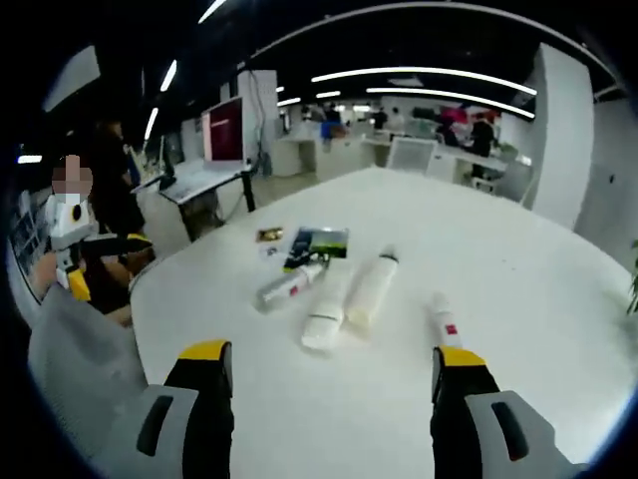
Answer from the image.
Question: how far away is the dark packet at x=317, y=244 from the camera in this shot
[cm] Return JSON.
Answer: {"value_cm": 43.9}

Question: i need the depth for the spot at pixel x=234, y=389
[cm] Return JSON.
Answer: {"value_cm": 19.4}

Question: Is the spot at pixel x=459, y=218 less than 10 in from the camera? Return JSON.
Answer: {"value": false}

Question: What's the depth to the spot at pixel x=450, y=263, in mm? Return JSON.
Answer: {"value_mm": 374}

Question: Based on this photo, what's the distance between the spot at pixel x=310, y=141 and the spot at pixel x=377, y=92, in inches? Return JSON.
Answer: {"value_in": 85.0}

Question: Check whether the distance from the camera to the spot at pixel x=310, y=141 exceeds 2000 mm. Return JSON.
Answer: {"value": true}

